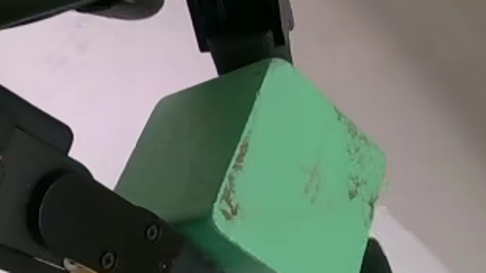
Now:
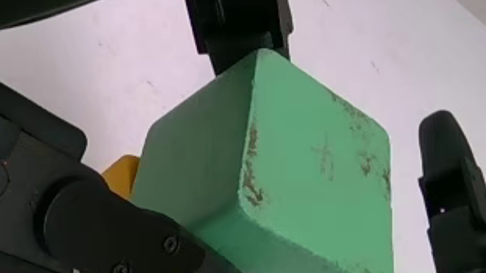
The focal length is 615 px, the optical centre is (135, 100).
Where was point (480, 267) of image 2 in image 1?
out of view
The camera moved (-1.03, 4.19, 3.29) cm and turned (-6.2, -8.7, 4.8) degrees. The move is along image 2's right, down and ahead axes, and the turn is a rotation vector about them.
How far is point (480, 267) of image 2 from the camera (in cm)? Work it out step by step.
Same point in image 1: out of view, so can't triangulate
Depth ≈ 23.1 cm
